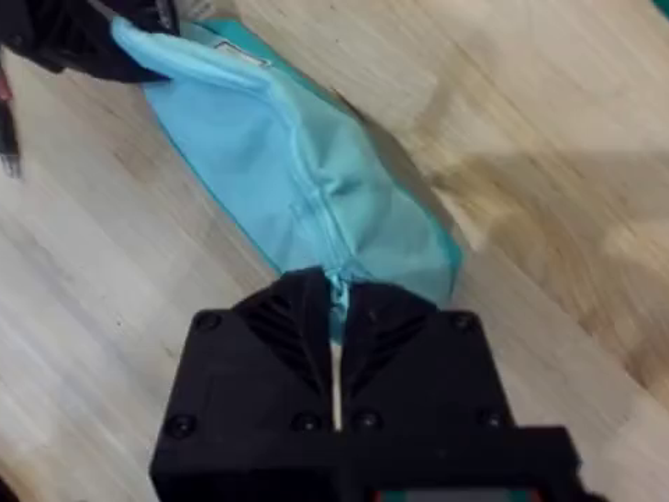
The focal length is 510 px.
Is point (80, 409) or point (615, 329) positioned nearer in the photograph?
point (615, 329)

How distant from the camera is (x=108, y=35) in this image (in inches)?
9.74

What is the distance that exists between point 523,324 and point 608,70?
147 mm

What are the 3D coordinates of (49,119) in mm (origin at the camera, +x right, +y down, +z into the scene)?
(-201, -93, 357)

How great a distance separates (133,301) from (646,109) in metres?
0.341

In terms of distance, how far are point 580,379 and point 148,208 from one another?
0.966 feet

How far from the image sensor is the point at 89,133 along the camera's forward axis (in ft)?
1.152

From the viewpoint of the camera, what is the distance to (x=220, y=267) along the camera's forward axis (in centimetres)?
34.2

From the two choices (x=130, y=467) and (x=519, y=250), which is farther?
(x=130, y=467)

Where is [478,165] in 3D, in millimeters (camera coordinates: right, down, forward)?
(83, -50, 294)

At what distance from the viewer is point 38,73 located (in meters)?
0.354

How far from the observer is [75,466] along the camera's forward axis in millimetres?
396

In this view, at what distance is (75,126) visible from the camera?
35.3 centimetres

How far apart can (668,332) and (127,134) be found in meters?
0.353

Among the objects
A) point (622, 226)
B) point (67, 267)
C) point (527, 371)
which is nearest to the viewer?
point (622, 226)

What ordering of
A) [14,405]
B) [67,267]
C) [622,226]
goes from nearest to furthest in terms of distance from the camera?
[622,226], [67,267], [14,405]

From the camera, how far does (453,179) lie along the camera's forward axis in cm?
29.9

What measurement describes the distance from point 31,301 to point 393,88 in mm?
308

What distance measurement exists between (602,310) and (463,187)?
10.4 cm

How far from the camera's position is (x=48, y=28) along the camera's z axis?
24.4cm

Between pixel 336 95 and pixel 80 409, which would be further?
pixel 80 409

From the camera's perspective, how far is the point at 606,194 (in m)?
0.281

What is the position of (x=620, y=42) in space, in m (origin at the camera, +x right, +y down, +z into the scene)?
(0.151, -0.110, 0.269)
